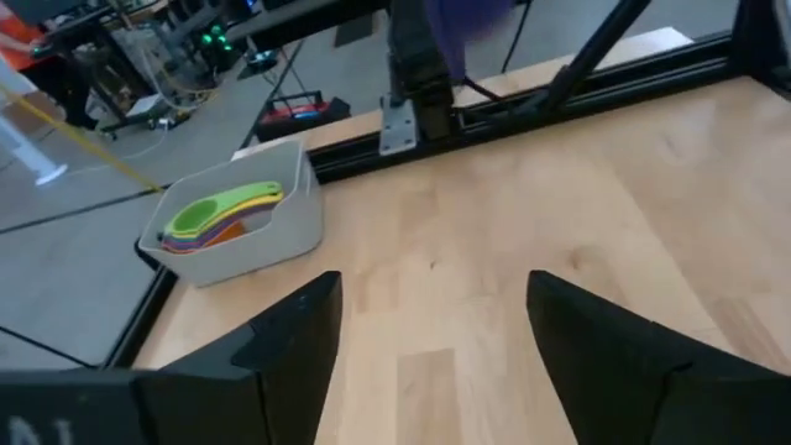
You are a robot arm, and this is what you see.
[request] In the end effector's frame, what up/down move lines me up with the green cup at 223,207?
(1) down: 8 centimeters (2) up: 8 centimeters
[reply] (1) down: 8 centimeters
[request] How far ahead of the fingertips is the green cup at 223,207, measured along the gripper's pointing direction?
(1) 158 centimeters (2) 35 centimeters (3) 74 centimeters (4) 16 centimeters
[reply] (2) 35 centimeters
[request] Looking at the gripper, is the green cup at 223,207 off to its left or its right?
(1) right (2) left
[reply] (2) left
